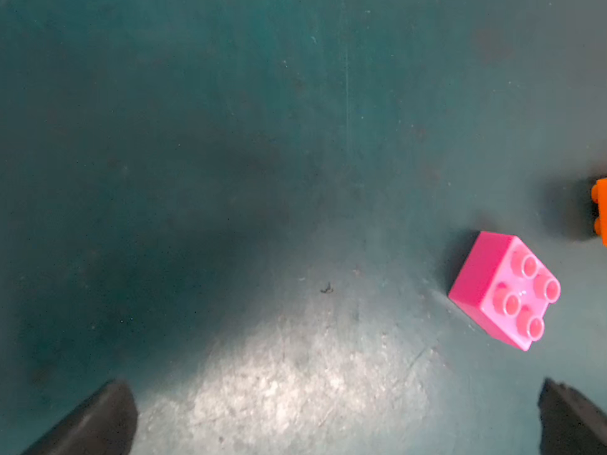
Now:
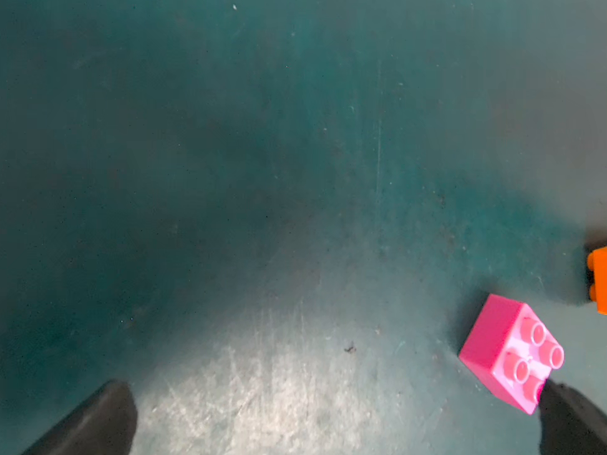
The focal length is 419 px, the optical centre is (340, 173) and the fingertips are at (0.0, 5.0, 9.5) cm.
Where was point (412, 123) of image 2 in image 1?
[382, 53]
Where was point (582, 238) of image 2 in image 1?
[585, 170]
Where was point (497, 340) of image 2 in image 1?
[488, 276]
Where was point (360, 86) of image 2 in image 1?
[321, 15]
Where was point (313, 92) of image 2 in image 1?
[268, 23]
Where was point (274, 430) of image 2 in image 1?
[249, 373]
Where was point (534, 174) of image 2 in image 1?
[526, 104]
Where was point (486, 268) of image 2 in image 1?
[475, 204]
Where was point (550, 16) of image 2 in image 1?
out of view
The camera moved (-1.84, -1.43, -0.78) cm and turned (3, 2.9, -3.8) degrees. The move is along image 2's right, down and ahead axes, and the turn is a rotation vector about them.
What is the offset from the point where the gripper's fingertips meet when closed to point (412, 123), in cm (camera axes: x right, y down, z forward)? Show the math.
In image 1: (382, 53)
Lens distortion: small
Without the rotation = (382, 53) rotated by (-3, -2.9, 3.8) degrees = (367, 79)
Parallax in x = 367 - 412 = -45 px
Pixels from centre = 367 - 340 = 27 px
Depth = (focal length * move right - pixels from centre * move ahead) / parallax = (419 * (-1.84) - 27 * (-0.78)) / (-45) = (-770.96 - (-21.06)) / (-45) = -749.9 / (-45) = 16.7 cm
Right of the camera = (x - centre x) * depth / focal length = (412 - 340) * 16.7 / 419 = 2.9 cm
Down from the camera = (y - centre y) * depth / focal length = (123 - 173) * 16.7 / 419 = -2.0 cm
From the fingertips = (right, down, depth) - fingertips = (2.9, -2.0, 16.7) - (0.0, 5.0, 9.5) = (2.9, -7.0, 7.2) cm
Between the fingers? no
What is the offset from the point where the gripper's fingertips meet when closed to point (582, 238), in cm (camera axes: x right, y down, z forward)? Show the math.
In image 1: (585, 170)
Lens distortion: small, but non-square pixels can throw off triangulation
Depth ~ 22.3 cm
Right of the camera ~ 13.0 cm
Down from the camera ~ 3.2 cm
From the fingertips = (right, down, depth) - fingertips = (13.0, 3.2, 22.3) - (0.0, 5.0, 9.5) = (13.0, -1.8, 12.8) cm
Between the fingers? no
